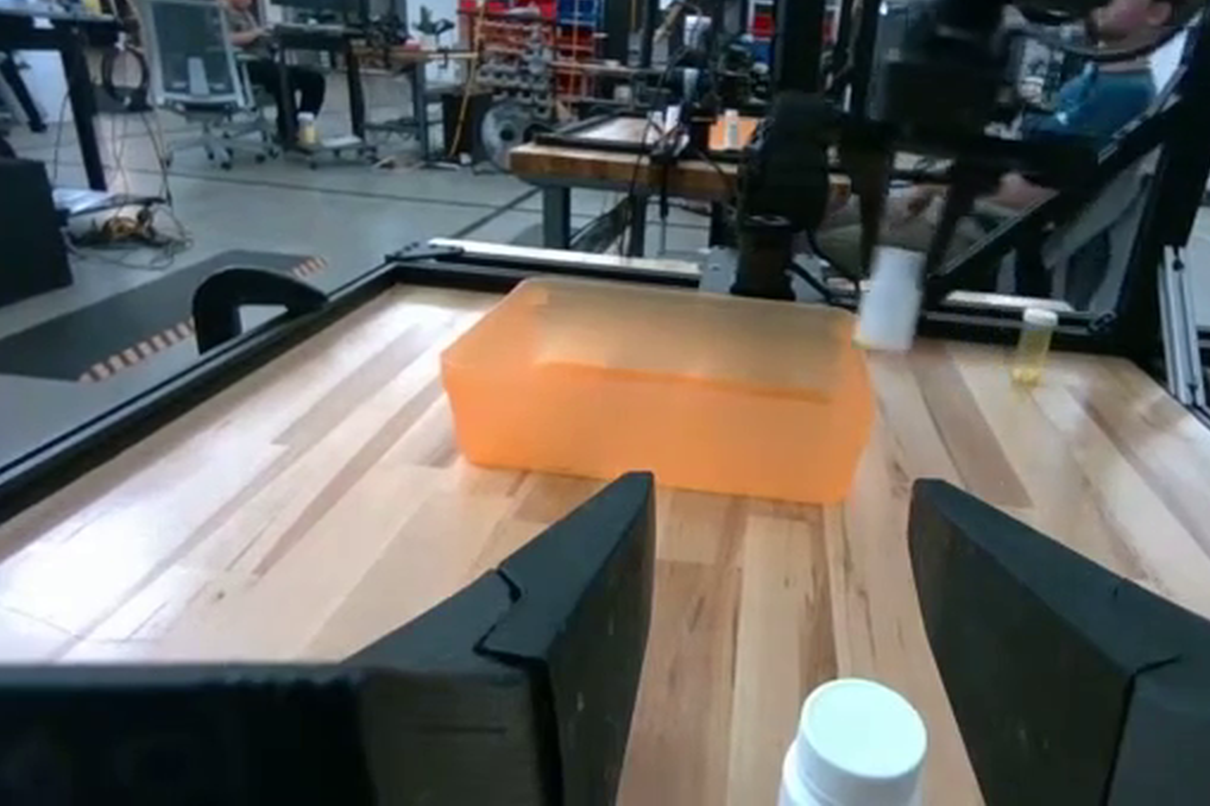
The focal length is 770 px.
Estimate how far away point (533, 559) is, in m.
0.08
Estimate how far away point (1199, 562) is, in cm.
43.6
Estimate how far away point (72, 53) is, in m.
3.45
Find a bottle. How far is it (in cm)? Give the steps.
Location: (852, 762)
Edges: (795, 742), (925, 742)
Span in pixels = 925 − 795 = 130 px
True span ≈ 3.7 cm
Depth = focal length × true span / span in pixels = 770 × 3.7 / 130 = 21.9 cm
